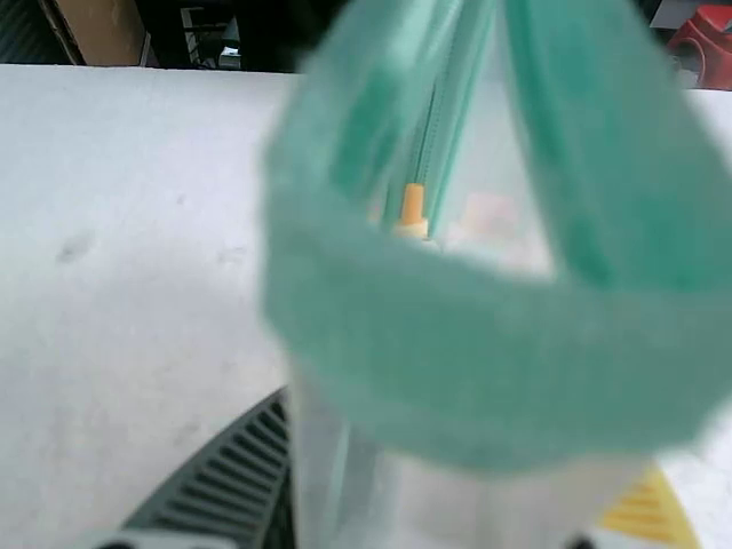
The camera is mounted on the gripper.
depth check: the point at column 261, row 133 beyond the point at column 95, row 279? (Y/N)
Y
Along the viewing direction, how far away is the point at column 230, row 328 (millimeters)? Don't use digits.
two hundred ninety-two millimetres
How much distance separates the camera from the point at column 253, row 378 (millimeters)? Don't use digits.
two hundred seventy-three millimetres
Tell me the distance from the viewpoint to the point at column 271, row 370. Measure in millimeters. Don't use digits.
two hundred seventy-seven millimetres
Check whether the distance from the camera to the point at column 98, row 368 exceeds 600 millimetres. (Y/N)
N
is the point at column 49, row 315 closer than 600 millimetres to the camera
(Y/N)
Y
